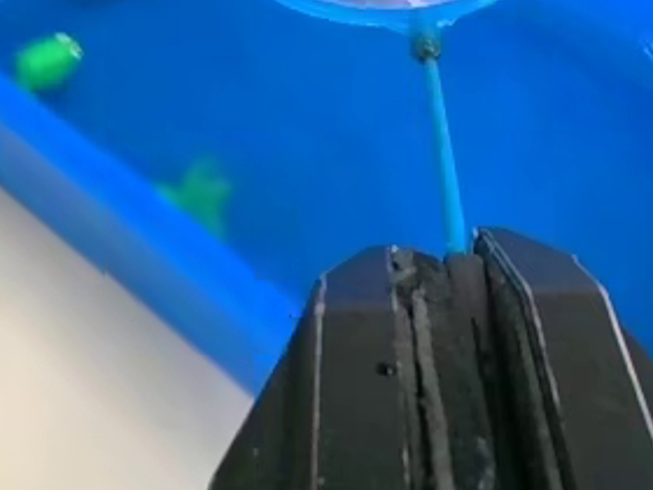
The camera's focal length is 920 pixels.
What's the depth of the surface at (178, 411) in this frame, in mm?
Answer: 264 millimeters
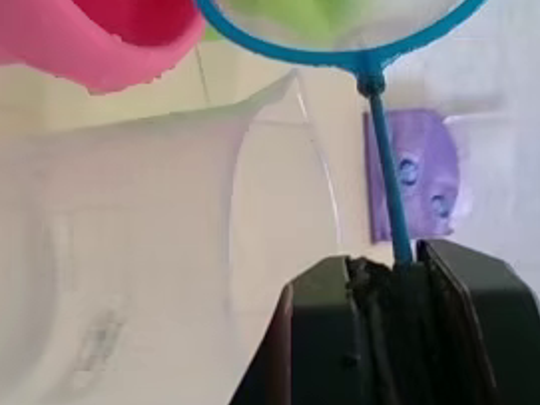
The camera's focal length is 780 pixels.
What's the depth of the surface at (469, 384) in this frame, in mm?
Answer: 64 millimeters
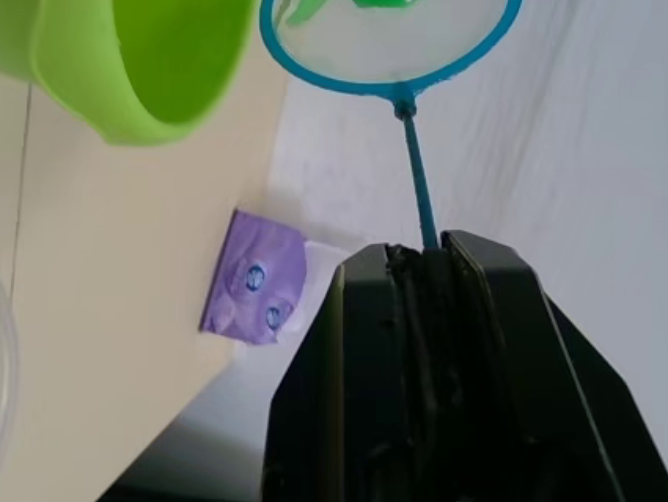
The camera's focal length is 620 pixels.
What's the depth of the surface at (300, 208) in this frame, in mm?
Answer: 718 millimeters
